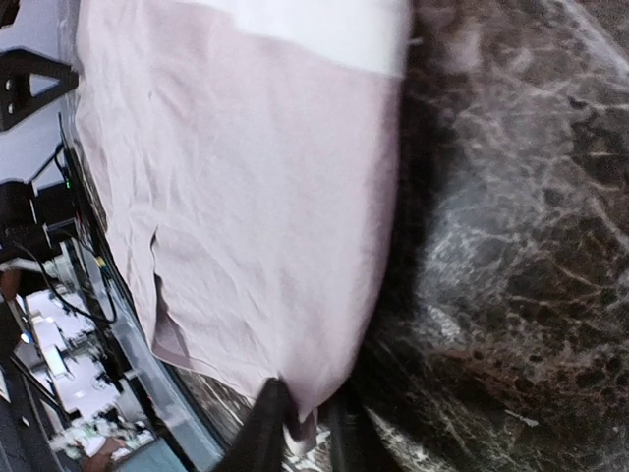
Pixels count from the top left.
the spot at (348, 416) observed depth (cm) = 7.9
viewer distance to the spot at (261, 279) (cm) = 10.1
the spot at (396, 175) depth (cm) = 6.1
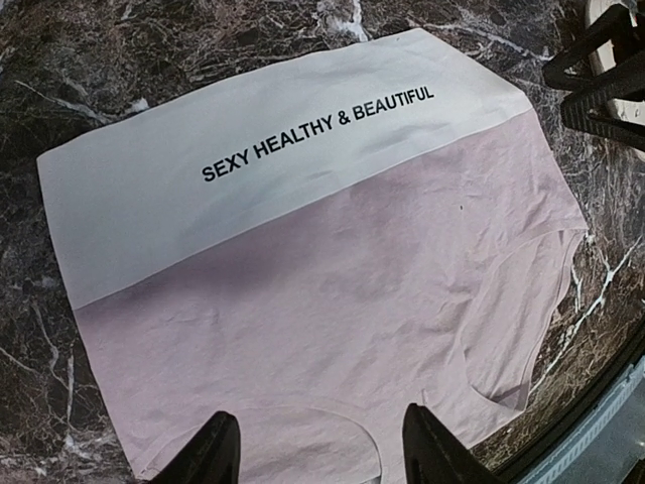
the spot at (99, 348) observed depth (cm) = 14.6
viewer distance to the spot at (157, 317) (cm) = 15.5
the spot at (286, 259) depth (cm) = 16.9
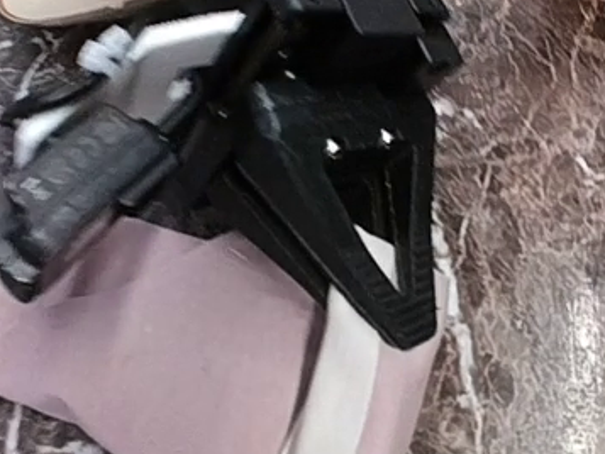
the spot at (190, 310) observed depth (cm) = 20.3
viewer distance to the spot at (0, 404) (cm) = 20.2
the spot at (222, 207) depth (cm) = 18.8
